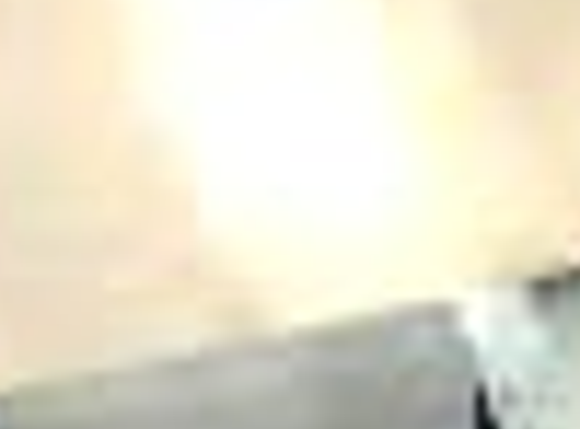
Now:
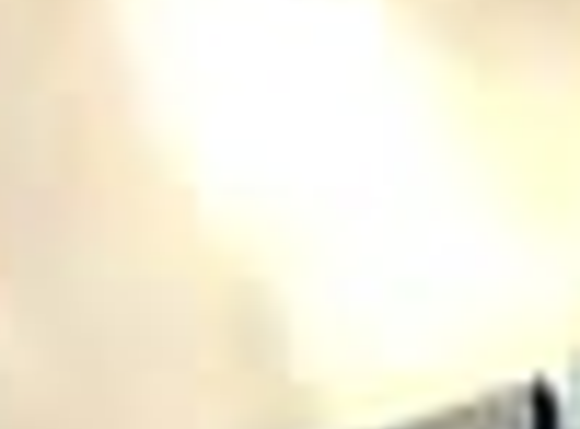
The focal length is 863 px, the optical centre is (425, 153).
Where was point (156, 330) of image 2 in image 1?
[63, 199]
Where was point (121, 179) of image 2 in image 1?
[50, 25]
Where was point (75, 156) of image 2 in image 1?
out of view
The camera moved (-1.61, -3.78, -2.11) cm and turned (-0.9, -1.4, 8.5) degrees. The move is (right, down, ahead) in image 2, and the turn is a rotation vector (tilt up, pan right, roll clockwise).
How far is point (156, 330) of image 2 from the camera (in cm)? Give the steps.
In image 1: (63, 199)
Lens distortion: too large to triangulate
Depth ≈ 32.3 cm
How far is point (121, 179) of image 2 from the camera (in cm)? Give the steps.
In image 1: (50, 25)
Lens distortion: too large to triangulate
Depth ≈ 29.6 cm
